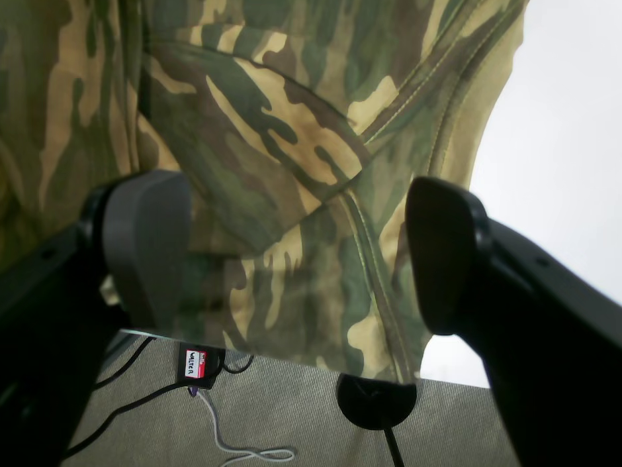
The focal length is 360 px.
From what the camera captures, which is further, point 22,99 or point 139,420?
point 139,420

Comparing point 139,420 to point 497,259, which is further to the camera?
point 139,420

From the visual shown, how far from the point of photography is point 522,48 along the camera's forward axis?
186 mm

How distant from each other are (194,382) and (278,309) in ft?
2.655

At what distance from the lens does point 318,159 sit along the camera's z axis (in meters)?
0.165

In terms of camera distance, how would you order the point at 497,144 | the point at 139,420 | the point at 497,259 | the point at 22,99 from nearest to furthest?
the point at 497,259 → the point at 22,99 → the point at 497,144 → the point at 139,420

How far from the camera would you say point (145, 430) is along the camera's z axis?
3.158ft

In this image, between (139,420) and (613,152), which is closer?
(613,152)

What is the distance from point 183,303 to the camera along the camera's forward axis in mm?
184

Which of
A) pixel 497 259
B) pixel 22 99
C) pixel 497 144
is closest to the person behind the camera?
pixel 497 259

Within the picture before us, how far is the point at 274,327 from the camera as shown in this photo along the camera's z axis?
0.583 feet

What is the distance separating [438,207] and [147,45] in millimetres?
143

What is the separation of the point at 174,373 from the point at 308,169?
3.041 ft

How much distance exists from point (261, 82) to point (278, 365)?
894mm

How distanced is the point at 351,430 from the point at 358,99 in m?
1.016

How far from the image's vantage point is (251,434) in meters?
0.974

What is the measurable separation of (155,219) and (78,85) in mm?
105

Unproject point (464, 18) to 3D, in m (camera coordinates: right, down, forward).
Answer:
(0.061, -0.086, 0.148)

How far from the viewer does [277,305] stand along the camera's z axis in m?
0.181

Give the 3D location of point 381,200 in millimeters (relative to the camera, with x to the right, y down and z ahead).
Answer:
(34, -16, 181)

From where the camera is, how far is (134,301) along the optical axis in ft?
0.251

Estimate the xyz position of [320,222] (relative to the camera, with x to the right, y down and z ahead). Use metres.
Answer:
(0.004, -0.005, 0.174)

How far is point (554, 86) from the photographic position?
0.190 m
